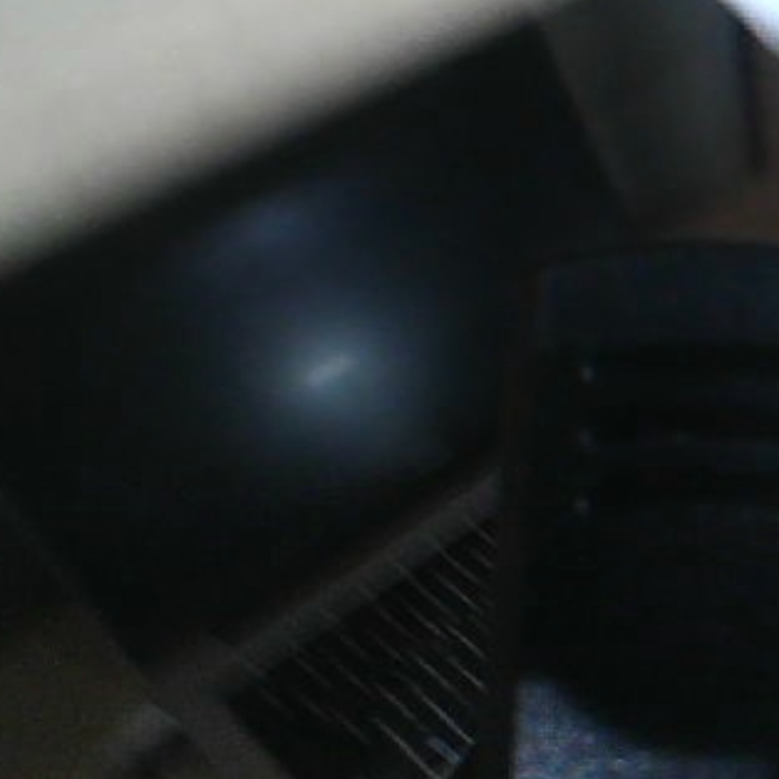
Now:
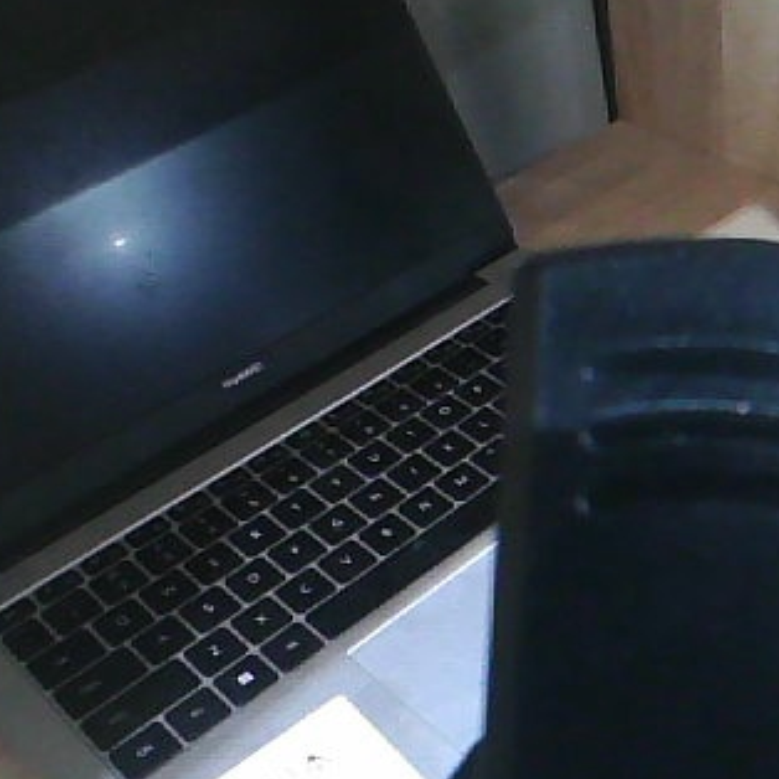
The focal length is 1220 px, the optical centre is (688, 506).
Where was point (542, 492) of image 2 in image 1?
moved
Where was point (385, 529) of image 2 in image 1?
hidden
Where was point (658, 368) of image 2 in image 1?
moved
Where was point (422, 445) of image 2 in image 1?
hidden
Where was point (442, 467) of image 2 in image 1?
hidden
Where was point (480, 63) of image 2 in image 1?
[628, 111]
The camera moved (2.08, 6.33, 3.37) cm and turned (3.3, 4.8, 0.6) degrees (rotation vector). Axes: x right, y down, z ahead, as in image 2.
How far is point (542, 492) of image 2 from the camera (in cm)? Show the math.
In image 1: it moved, so can't triangulate
Estimated depth ~ 9.4 cm
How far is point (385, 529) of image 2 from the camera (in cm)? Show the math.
In image 1: hidden, so can't triangulate
Estimated depth ~ 47.0 cm
